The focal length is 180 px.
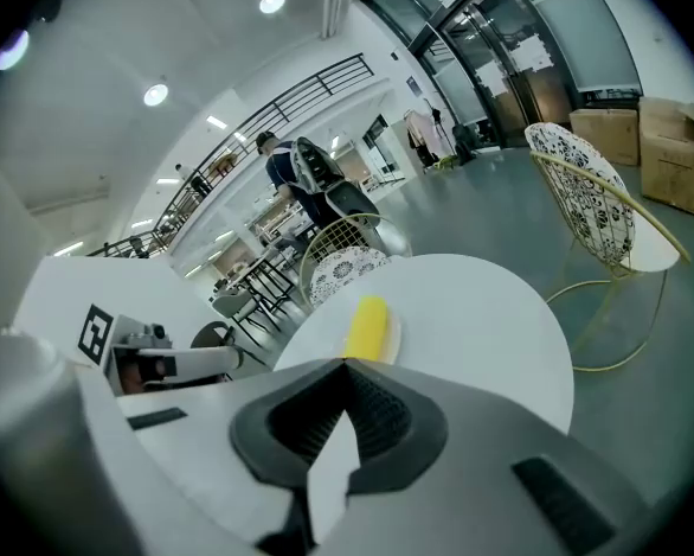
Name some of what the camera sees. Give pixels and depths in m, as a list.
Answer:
- corn (366, 326): 0.257 m

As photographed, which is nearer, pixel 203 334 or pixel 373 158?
pixel 203 334

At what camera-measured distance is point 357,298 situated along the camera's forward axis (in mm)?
410

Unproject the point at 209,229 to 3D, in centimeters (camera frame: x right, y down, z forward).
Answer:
(-381.4, -133.0, 415.3)

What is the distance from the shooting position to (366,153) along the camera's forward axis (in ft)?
16.707

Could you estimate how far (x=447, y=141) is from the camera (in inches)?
109.87

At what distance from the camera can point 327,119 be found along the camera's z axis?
340.8 cm

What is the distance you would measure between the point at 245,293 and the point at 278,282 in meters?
1.357

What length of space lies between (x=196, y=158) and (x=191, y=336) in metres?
4.448

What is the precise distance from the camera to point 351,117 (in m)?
3.823

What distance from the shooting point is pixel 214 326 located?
1.768 meters

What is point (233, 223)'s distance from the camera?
4.238m

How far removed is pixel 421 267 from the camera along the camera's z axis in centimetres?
35.0

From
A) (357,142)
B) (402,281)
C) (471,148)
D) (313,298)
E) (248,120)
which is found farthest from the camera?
(357,142)

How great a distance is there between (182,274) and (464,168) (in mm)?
7492

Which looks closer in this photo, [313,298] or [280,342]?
[313,298]

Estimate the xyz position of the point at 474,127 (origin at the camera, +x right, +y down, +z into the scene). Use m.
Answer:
(2.519, -2.969, 2.443)

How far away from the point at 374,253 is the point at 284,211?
436.6 cm
